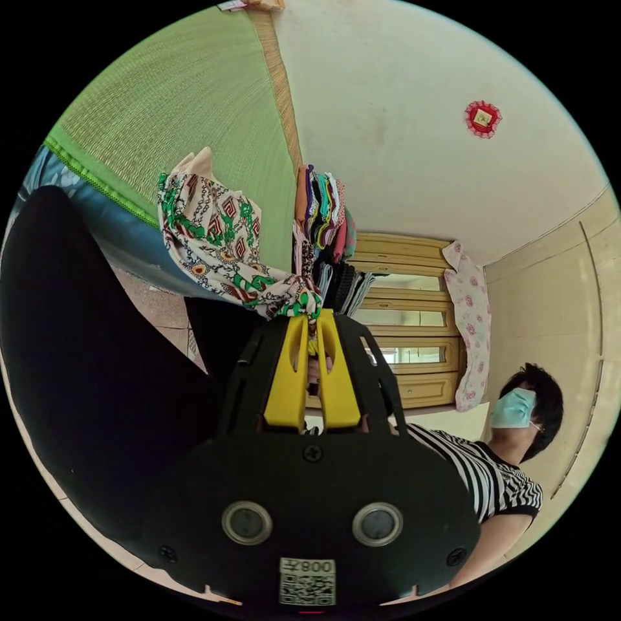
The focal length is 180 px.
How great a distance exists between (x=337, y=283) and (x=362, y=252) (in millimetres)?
796

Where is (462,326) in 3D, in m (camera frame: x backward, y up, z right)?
(-1.865, -0.160, 1.904)

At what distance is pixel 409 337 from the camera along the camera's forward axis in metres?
2.137

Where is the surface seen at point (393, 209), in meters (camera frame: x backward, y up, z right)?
(-1.794, 1.217, 0.938)

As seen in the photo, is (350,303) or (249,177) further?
(350,303)

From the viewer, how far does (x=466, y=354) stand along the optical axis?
5.809ft

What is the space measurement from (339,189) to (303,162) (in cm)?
47.7

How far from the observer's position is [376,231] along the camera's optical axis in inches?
91.06

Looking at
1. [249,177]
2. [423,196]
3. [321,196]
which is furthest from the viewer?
[423,196]

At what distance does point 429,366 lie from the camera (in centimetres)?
203.2

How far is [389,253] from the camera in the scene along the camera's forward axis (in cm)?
223.1

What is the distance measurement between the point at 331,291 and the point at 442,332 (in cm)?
160.7

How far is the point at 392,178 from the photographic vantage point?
134.6cm

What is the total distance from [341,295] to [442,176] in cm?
157.4

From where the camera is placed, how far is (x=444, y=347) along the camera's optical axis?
6.669 ft

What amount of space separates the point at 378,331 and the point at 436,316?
0.850m

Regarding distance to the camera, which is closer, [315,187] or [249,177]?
[249,177]

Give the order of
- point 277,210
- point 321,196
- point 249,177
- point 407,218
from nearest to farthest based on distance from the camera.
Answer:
point 249,177
point 277,210
point 321,196
point 407,218

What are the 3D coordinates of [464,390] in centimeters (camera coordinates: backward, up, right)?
(-175.2, -98.1, 195.8)

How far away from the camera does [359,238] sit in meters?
2.318

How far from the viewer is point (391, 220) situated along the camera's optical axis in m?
2.017

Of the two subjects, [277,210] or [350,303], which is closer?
[277,210]

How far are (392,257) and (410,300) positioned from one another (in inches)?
23.93
